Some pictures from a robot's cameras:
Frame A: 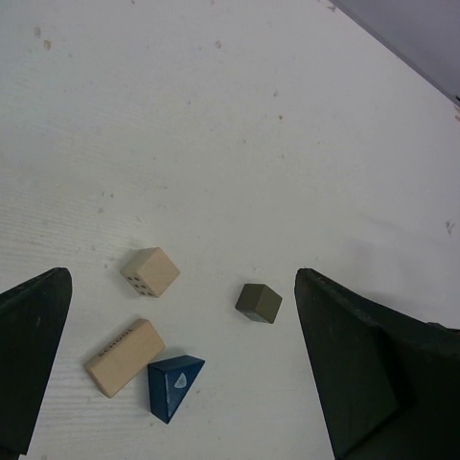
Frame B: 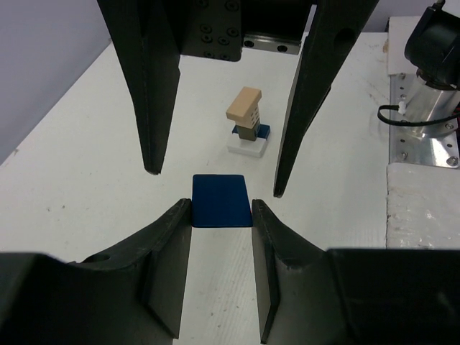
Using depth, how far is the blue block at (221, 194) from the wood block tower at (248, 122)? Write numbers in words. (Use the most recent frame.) Two hundred eighty-nine millimetres.
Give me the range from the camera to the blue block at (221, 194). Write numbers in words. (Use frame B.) One hundred fifty-three millimetres.
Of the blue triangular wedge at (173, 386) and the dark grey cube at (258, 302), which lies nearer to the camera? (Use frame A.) The blue triangular wedge.
